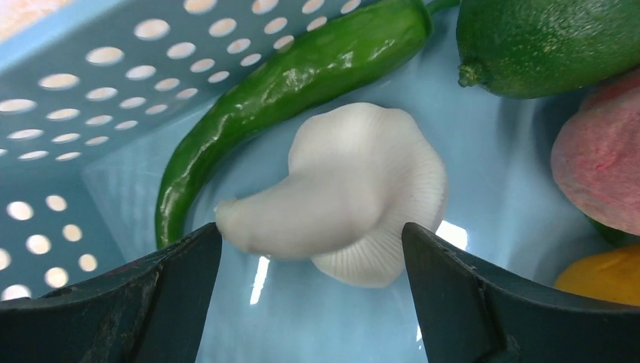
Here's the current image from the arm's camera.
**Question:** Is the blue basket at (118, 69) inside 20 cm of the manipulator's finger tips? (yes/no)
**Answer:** Yes.

